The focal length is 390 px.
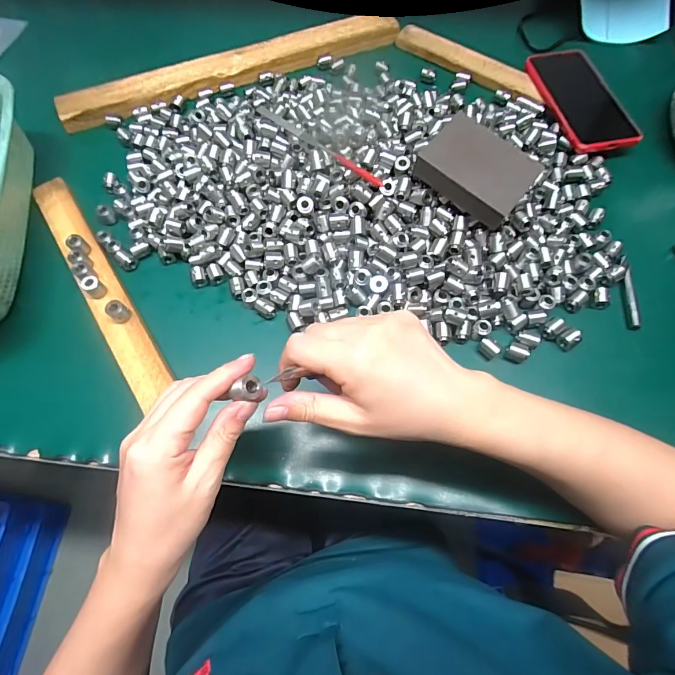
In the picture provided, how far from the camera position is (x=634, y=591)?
0.796ft

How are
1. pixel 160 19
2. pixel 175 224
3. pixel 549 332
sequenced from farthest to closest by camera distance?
1. pixel 160 19
2. pixel 175 224
3. pixel 549 332

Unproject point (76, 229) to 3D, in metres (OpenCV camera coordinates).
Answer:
(-0.274, -0.113, 0.412)

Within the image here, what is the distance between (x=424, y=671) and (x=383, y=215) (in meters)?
0.345

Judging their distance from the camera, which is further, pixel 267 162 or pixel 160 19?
pixel 160 19

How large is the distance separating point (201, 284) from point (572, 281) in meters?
0.368

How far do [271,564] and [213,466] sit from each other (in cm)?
28.9

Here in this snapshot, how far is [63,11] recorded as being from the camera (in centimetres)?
72.7

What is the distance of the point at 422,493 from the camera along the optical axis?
1.062ft

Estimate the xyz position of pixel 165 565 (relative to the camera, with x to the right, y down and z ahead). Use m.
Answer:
(-0.098, 0.130, 0.224)

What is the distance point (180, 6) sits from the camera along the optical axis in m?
0.914

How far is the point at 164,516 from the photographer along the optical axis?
21.7cm

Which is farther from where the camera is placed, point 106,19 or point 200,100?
point 106,19

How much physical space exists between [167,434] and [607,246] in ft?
1.447

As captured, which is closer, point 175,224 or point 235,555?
point 175,224

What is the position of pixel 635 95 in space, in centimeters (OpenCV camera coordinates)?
(38.0, -30.8, 50.1)

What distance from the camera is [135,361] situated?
0.357m

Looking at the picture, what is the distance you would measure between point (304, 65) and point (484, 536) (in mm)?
814

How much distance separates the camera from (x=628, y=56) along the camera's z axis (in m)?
0.529

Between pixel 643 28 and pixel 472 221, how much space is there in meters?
0.419

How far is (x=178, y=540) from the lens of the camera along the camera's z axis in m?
0.224

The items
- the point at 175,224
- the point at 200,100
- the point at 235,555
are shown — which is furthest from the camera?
the point at 200,100

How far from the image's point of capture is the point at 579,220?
413 mm
